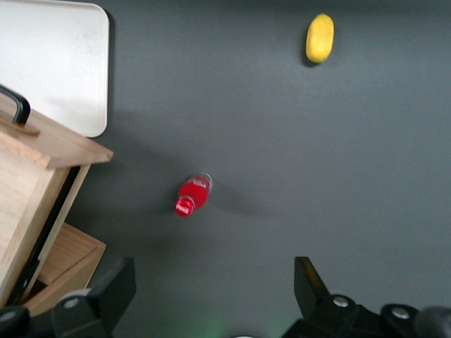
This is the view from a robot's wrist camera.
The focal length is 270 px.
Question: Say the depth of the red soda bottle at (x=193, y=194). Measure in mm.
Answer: around 498 millimeters

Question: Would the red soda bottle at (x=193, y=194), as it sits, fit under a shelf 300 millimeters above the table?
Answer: yes

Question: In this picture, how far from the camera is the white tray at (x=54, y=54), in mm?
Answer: around 574 millimeters

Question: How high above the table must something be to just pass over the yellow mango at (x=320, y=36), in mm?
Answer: around 48 millimeters

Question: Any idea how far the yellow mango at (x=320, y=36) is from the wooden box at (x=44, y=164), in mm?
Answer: around 499 millimeters

